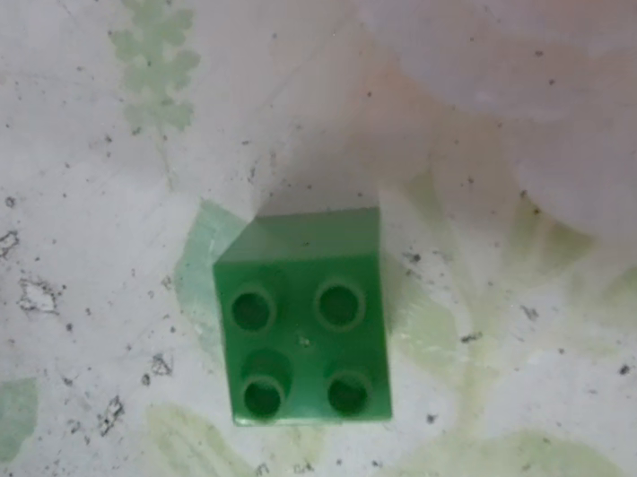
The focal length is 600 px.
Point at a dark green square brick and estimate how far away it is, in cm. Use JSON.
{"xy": [301, 270], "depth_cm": 11.2}
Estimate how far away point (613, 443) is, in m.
0.150
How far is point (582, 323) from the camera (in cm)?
14.5
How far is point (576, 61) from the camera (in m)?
0.134
